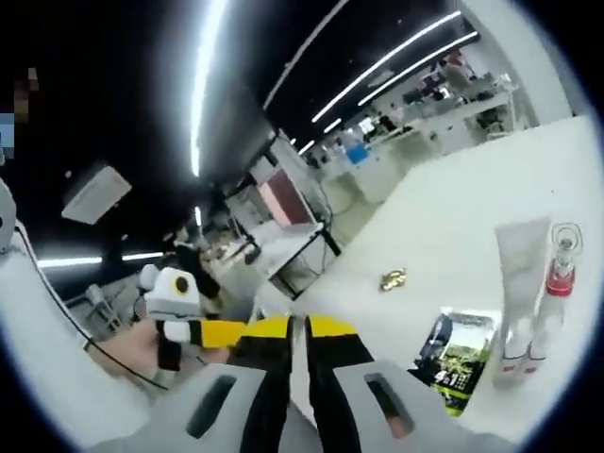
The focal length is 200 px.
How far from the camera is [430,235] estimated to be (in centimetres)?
44.4

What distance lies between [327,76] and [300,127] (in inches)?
66.15

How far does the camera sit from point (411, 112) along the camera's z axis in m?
3.44

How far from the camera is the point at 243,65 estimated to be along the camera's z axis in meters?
2.06

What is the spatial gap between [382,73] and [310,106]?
1.94 m

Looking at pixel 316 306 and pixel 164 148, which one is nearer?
pixel 316 306

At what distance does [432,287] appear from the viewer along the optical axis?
311mm

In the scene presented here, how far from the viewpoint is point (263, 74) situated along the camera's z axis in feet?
7.85

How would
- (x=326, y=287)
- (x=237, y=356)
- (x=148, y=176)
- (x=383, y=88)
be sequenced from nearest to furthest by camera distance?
(x=237, y=356) → (x=326, y=287) → (x=148, y=176) → (x=383, y=88)

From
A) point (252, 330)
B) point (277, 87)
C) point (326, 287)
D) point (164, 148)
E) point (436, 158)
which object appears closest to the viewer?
point (252, 330)

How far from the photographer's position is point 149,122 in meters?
1.69

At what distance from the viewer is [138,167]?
2.17 meters

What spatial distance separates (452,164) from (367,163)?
2054mm

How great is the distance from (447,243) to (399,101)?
4.76m

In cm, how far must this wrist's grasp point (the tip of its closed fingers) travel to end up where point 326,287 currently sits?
47.4

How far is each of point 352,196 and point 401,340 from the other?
3.50 meters

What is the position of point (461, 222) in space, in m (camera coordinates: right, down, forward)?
(0.415, -0.014, 0.387)

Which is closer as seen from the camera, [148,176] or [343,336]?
[343,336]

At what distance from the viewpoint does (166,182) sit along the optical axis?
2.83 m

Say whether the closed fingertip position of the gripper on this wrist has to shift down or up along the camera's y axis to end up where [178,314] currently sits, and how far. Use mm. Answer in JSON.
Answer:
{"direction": "down", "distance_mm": 58}

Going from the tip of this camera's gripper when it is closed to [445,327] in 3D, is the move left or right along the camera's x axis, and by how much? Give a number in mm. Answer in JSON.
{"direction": "right", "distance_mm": 217}

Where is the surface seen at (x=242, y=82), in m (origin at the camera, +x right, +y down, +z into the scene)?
(-0.157, -0.404, 0.434)

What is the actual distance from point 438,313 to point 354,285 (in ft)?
0.85

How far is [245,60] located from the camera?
198.0 cm

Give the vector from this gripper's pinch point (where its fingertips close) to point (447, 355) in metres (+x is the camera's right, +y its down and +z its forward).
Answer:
(0.197, 0.123, 0.049)

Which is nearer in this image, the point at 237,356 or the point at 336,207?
the point at 237,356

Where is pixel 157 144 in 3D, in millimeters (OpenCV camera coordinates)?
(-1942, -1139, 2071)
